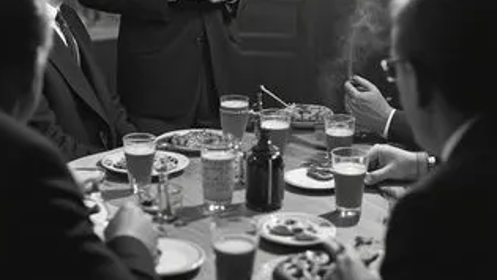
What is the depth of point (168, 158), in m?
2.428
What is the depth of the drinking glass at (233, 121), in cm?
257.6
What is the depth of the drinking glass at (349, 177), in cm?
209.8
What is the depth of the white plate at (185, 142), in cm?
262.3
